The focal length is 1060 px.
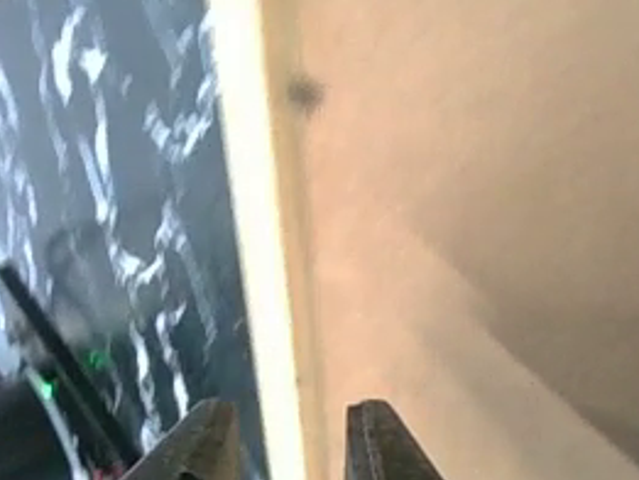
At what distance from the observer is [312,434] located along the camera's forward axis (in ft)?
0.772

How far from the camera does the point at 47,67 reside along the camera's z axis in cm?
34.3

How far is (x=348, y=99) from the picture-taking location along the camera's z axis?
0.574 ft

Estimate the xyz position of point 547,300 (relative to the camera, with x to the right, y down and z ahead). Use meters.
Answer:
(0.032, 0.009, 0.149)

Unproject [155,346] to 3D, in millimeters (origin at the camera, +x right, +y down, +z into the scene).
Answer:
(-56, 37, 365)

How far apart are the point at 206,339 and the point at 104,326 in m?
0.123

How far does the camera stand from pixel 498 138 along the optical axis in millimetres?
144

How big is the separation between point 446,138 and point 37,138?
0.880 feet

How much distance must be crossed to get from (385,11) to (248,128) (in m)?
0.049

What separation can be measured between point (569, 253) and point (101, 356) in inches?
13.28

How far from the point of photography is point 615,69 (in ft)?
0.396

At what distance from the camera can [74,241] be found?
1.333 ft

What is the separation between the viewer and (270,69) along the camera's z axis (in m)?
0.184

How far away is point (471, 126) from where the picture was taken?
14.9cm

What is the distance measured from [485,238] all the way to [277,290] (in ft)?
0.218

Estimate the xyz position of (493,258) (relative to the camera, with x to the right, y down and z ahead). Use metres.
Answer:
(0.026, 0.003, 0.157)

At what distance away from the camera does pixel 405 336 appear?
0.624 ft
